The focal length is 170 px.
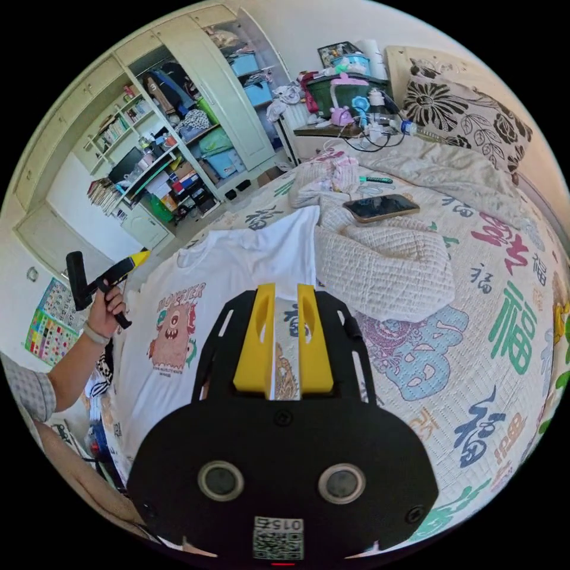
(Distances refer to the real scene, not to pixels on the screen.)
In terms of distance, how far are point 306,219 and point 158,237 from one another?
7.138 ft

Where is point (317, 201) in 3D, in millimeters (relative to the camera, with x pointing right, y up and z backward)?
(73, 185, -325)

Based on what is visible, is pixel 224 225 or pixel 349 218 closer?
pixel 349 218

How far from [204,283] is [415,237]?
1.466ft

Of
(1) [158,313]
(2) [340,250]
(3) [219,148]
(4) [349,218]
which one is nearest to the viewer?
(2) [340,250]

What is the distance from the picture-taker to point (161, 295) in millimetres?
463

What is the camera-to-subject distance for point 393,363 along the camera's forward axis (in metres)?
0.185

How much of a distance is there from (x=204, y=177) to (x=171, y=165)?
51.2 centimetres

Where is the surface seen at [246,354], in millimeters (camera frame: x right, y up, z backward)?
(-16, -29, -70)

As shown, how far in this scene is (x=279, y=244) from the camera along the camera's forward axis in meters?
0.346

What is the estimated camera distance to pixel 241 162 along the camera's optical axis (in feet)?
5.288

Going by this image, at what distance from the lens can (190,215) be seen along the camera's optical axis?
2.011 metres

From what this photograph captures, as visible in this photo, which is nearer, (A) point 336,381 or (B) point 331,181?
(A) point 336,381

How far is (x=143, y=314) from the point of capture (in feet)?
1.494

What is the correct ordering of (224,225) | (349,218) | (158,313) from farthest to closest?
(224,225) > (158,313) > (349,218)

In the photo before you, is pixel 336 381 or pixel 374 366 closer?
pixel 336 381

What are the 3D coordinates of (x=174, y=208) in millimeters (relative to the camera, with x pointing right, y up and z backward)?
(-1426, 1060, -1788)

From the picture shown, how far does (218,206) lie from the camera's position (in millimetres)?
1730

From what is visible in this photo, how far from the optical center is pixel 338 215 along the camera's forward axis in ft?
0.990

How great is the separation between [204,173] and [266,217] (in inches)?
66.01

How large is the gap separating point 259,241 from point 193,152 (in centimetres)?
194.5

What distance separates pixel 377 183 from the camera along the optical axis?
0.367 m

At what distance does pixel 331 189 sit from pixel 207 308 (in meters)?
0.409
